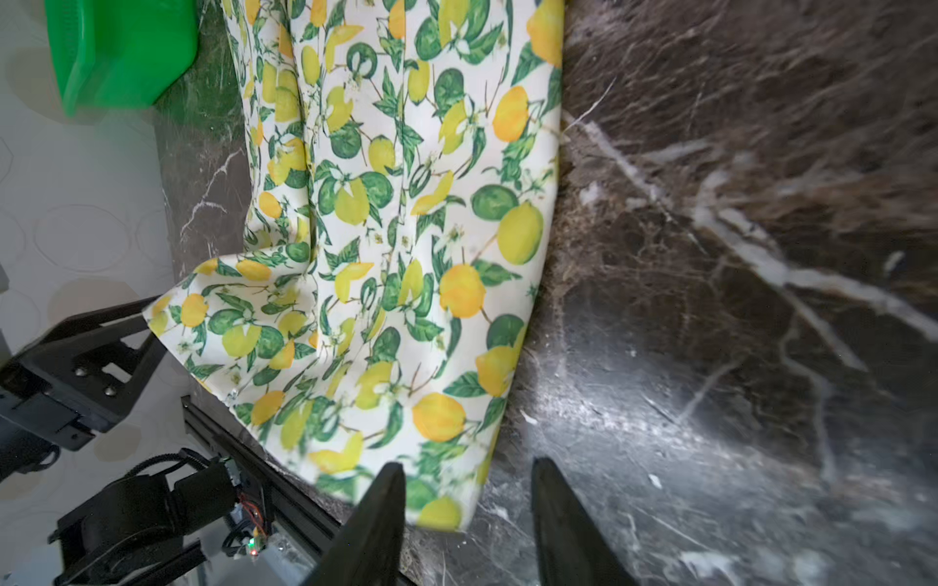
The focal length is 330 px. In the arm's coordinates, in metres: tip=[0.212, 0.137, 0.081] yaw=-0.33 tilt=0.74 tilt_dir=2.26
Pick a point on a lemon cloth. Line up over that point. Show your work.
Lemon cloth: at (350, 332)
Where the gripper would land: (566, 394)
Error right in the image ≈ -0.144 m
Error up in the image ≈ 0.011 m
Image right, in the arm's axes = (cos(yaw), sin(yaw)) = (cos(-0.33), sin(-0.33)) = (0.946, -0.324)
Image up, in the arm's axes = (-sin(yaw), cos(yaw)) = (0.324, 0.946)
Move = error right × image right + error up × image up = -0.144 × (0.946, -0.324) + 0.011 × (0.324, 0.946) = (-0.133, 0.057) m
New position = tip + move = (0.212, 0.137) + (-0.133, 0.057) = (0.079, 0.194) m
Length of the move = √((-0.133)² + 0.057²) = 0.145 m
Lined up to begin with (within 0.02 m)? 0.145 ≥ 0.02, so no
